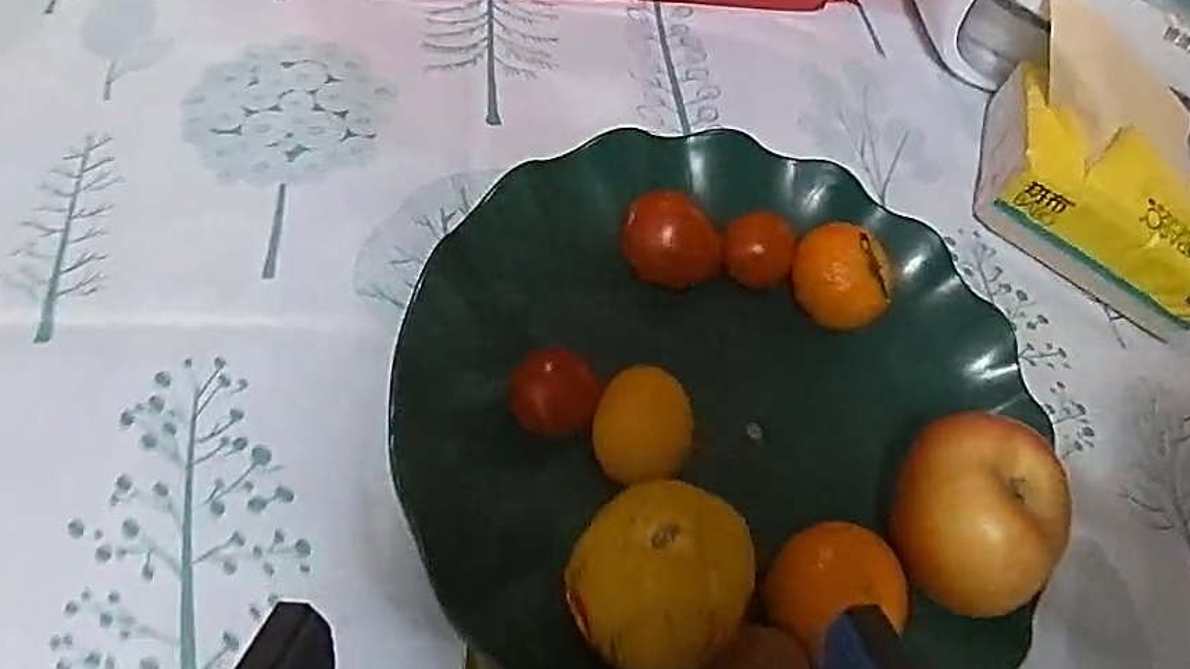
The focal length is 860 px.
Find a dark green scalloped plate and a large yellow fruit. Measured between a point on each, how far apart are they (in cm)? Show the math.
Dark green scalloped plate: pixel (794, 378), depth ≈ 30.5 cm
Large yellow fruit: pixel (663, 579), depth ≈ 21.3 cm
Gap across the image ≈ 8.0 cm
Depth gap = 30.5 − 21.3 = 9.2 cm
Total distance = √(gap across the image² + depth gap²) = √(8.0² + 9.2²) = 12.2 cm
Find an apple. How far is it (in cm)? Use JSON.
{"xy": [982, 517], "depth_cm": 23.3}
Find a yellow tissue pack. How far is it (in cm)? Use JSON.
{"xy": [1100, 211], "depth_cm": 33.7}
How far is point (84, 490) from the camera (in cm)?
24.0
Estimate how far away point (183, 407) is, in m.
0.26
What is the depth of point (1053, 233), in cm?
35.9
